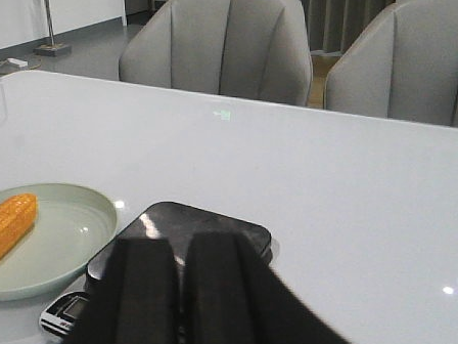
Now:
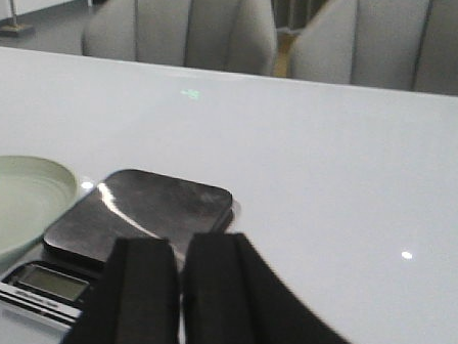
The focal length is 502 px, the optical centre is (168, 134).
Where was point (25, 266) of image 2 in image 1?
[68, 297]
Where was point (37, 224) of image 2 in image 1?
[80, 255]
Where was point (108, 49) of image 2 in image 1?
[144, 74]
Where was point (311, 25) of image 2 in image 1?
[347, 54]
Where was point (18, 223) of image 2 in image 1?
[61, 252]
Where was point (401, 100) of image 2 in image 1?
[440, 135]
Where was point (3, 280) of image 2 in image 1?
[48, 310]
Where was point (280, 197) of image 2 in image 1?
[317, 233]
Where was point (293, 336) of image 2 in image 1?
on the gripper
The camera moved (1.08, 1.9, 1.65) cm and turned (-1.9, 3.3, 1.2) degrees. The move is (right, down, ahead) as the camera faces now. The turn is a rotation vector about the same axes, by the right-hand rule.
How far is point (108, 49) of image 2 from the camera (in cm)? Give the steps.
Same point in image 1: (144, 74)
Lens distortion: small
Corrected for the turn = (144, 74) rotated by (1.9, -3.3, -1.2) degrees = (113, 58)
Shift in y = 58 − 49 = 9 px, too small to triangulate
Estimated depth ≈ 126.0 cm
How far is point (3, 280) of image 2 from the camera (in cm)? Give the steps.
Same point in image 1: (48, 310)
Lens distortion: small
Corrected for the turn = (48, 310) rotated by (1.9, -3.3, -1.2) degrees = (22, 297)
Shift in x = 22 − 3 = 19 px
Pixels from centre = 22 − 168 = -146 px
Depth = (focal length × move right − pixels from centre × move ahead) / shift = (502 × 1.08 − (-146) × 1.65) / 19 = (542.16 − (-240.9)) / 19 = 783.06 / 19 = 41.2 cm
